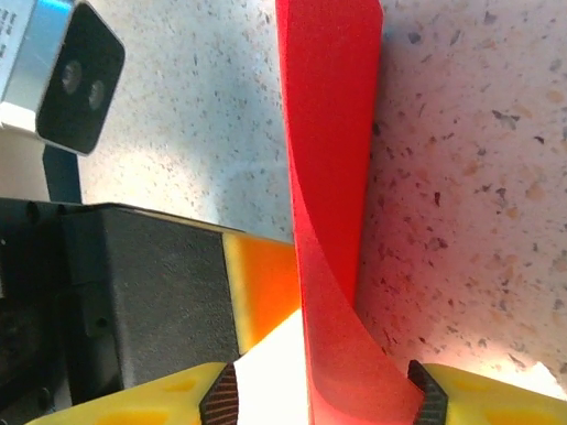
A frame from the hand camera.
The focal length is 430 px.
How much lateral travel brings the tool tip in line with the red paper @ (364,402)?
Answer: right 0.9 cm
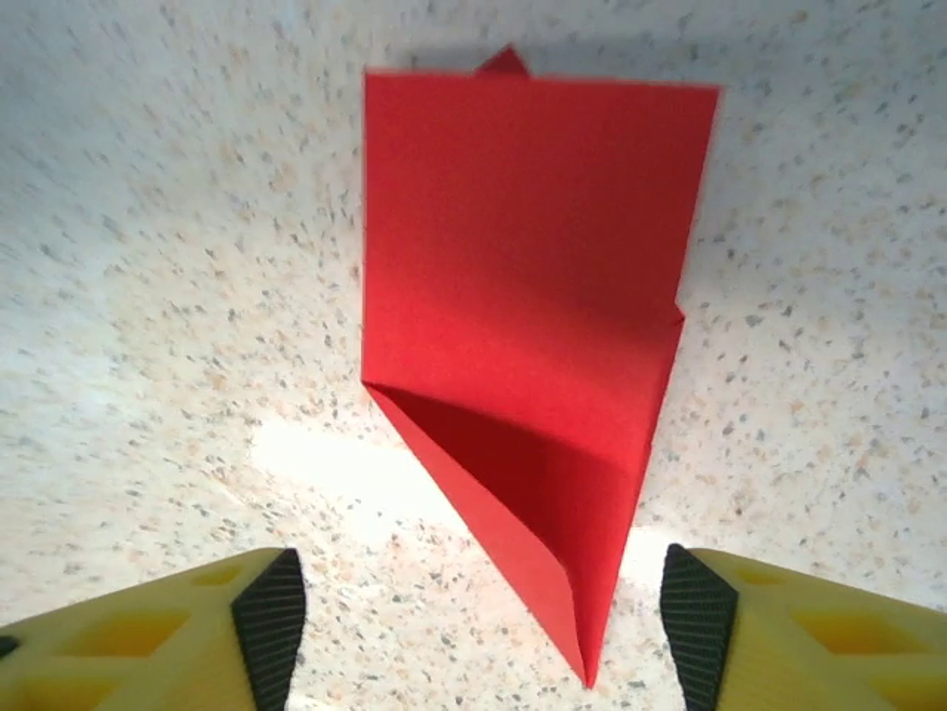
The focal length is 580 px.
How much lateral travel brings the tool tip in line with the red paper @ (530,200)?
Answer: right 1.5 cm
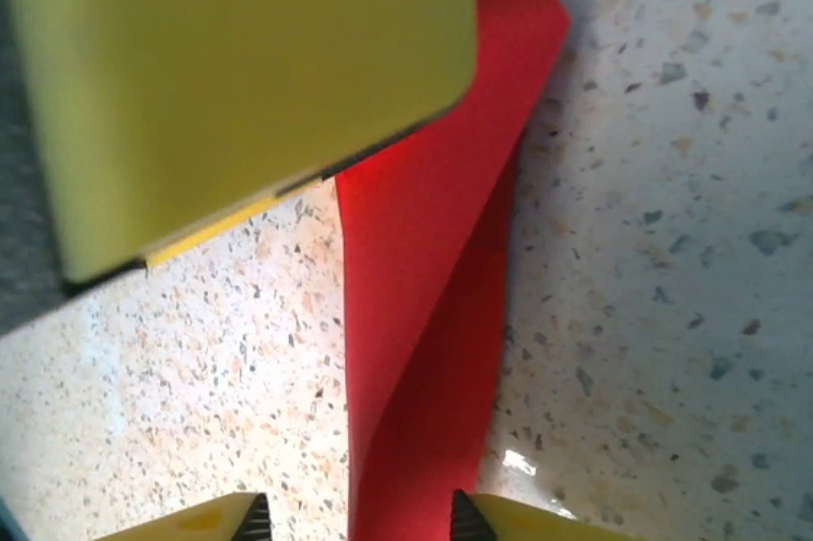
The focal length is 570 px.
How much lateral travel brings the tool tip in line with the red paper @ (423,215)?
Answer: right 1.1 cm
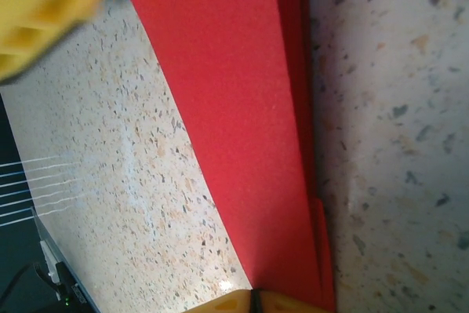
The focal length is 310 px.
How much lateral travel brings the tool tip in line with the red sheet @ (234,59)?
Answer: left 0.5 cm
